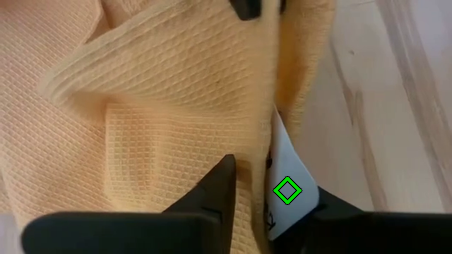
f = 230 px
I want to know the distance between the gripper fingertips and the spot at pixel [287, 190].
3.6 cm.
